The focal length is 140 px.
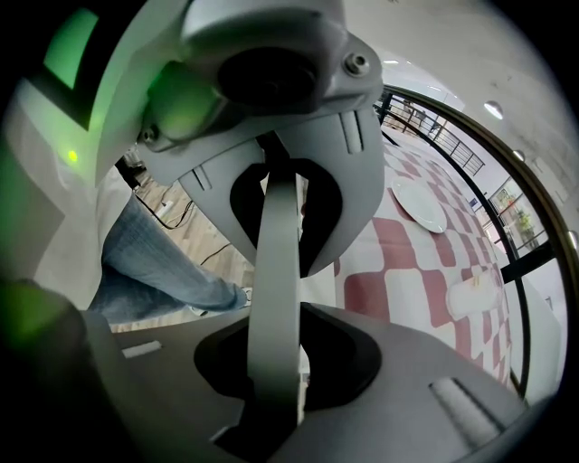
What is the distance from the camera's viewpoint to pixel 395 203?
215mm

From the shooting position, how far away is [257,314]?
42 mm

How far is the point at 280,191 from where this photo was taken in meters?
0.074

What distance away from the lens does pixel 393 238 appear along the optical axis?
176mm

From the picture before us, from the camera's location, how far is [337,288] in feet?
0.581

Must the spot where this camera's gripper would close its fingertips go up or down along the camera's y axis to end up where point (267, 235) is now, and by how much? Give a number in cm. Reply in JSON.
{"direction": "up", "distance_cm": 5.3}

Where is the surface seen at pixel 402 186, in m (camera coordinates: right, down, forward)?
(0.250, -0.107, 0.245)

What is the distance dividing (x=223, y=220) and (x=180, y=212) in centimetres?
141.8

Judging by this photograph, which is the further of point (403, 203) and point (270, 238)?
point (403, 203)

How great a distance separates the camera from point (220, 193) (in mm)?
77

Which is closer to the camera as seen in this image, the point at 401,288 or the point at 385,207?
the point at 401,288

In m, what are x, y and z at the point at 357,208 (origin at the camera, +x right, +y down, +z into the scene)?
(0.040, -0.016, 0.075)

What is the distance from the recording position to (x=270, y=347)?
37mm

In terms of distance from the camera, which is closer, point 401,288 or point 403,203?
point 401,288

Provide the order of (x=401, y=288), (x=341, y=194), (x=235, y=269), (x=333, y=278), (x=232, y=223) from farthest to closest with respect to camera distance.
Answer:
(x=235, y=269)
(x=333, y=278)
(x=401, y=288)
(x=232, y=223)
(x=341, y=194)

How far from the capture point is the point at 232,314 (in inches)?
2.47

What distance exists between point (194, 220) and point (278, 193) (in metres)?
1.282

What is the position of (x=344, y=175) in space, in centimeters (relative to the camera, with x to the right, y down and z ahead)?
(2.7, -3.0, 6.3)

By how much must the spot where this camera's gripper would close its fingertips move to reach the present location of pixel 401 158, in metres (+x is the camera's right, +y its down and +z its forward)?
(0.367, -0.299, 0.228)

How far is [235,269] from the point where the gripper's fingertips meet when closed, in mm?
857

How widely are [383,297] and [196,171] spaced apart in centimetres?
20.8

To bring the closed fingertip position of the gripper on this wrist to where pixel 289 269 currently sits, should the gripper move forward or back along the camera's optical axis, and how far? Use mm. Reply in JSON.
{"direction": "back", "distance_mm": 56}

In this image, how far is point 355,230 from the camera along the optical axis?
86mm

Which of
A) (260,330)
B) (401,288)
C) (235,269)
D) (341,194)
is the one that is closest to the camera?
(260,330)

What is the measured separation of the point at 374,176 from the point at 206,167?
91 millimetres

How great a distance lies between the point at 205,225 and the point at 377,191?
1.219 metres

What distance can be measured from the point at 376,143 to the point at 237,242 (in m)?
0.107
